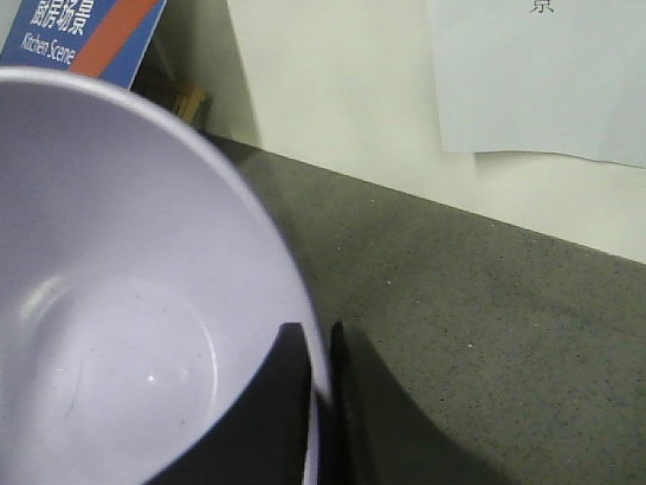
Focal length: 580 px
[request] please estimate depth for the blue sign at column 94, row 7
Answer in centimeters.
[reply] 86.8 cm
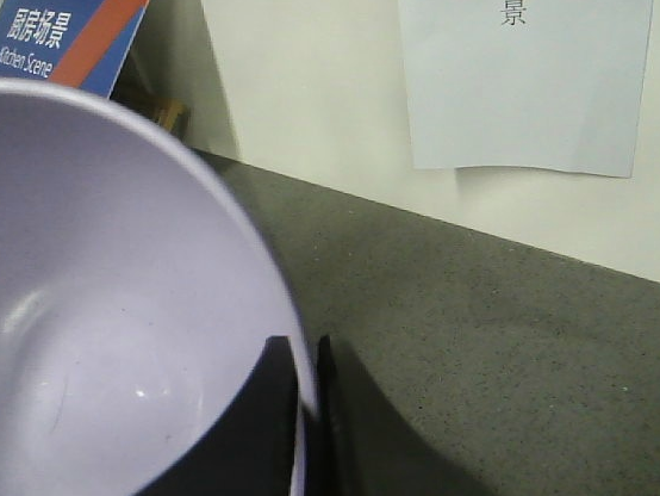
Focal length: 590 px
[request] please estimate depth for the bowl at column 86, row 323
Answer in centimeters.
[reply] 16.0 cm
